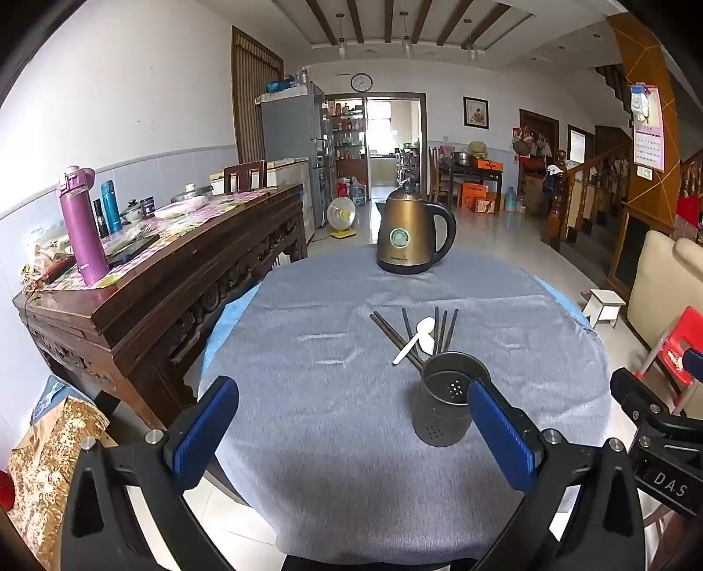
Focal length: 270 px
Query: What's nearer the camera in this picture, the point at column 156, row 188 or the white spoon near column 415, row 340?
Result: the white spoon near column 415, row 340
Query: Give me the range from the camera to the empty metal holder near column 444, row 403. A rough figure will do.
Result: approximately 23 cm
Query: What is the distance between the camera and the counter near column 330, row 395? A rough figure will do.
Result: approximately 38 cm
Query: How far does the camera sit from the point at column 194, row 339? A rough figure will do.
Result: approximately 47 cm
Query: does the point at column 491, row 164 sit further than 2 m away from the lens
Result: yep
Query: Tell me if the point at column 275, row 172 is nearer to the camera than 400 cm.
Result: yep
